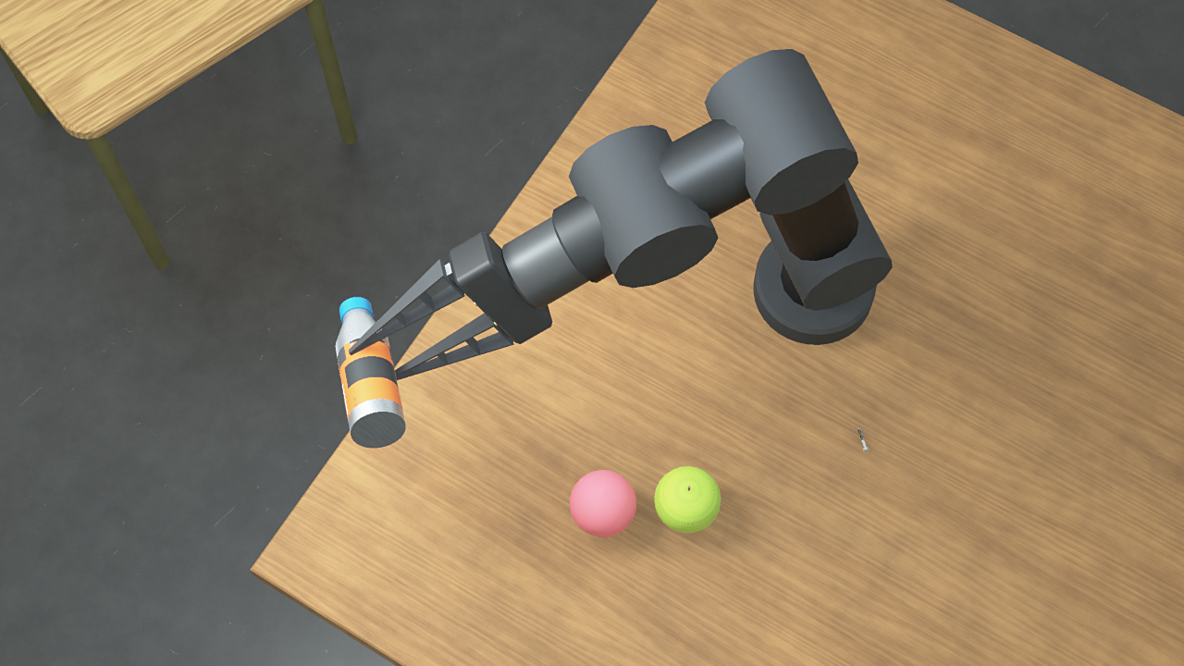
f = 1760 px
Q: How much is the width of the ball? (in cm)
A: 6cm
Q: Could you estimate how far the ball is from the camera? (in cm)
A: 172cm
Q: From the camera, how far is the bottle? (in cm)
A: 156cm
